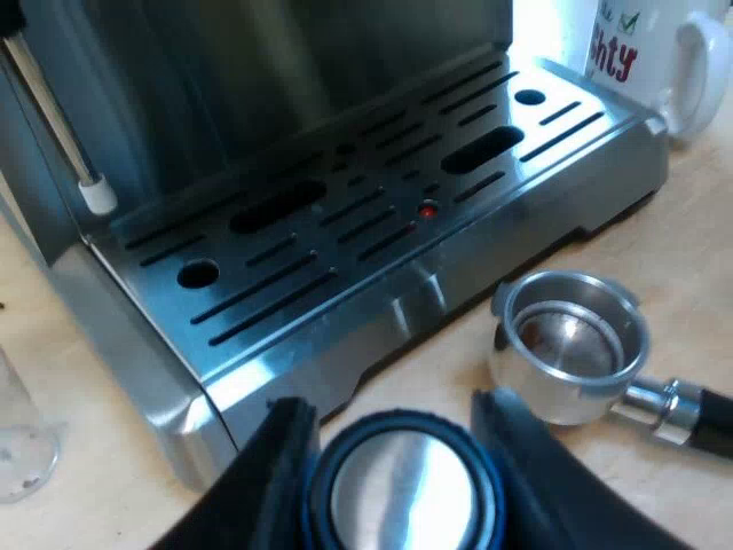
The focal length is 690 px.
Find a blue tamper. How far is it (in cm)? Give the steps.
Location: (407, 487)
Opposite edges: (313, 479), (499, 479)
Span in the image = 499 − 313 = 186 px
Actual span ≈ 2.4 cm
Distance = focal length × actual span ÷ span in the image = 690 × 2.4 ÷ 186 = 8.9 cm
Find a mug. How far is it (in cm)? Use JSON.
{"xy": [659, 57], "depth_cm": 44.2}
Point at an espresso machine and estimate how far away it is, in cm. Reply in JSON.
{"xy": [378, 218], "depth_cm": 34.5}
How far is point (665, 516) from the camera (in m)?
0.295
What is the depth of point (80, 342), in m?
0.370
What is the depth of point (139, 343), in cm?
29.7
